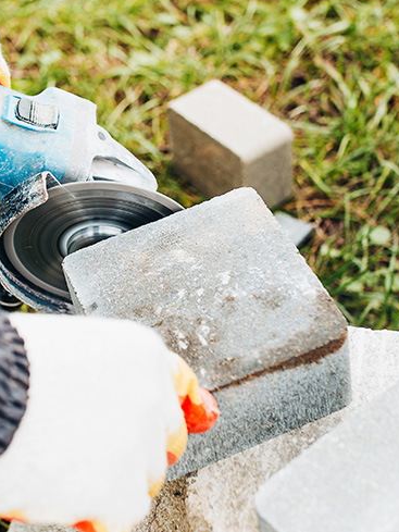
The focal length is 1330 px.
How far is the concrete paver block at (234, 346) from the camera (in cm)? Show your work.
Opposite edges: (168, 215), (264, 441)
Actual span ≈ 13.2 cm
Span in the image = √((264 − 168)² + (441 − 215)²) = 246 px
Distance from the camera = focal length × actual span / span in the image = 1330 × 13.2 / 246 = 71.4 cm
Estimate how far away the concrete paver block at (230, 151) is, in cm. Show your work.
Opposite edges: (216, 79), (216, 195)
Actual span ≈ 8.5 cm
Span in the image = 195 − 79 = 116 px
Distance from the camera = focal length × actual span / span in the image = 1330 × 8.5 / 116 = 97.5 cm
